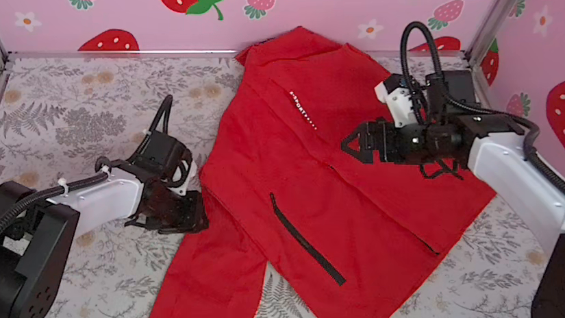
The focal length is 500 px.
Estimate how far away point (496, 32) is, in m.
1.18
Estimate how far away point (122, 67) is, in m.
1.21
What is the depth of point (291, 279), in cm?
86.3
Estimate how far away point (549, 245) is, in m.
0.50
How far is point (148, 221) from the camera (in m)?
0.82
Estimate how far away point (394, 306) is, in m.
0.85
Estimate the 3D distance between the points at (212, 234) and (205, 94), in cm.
34.9
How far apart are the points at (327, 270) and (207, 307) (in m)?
0.22
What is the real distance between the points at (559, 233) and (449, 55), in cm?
84.9
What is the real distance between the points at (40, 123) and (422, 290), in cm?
82.9
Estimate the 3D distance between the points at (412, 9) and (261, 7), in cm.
35.3
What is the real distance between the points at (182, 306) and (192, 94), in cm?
48.0
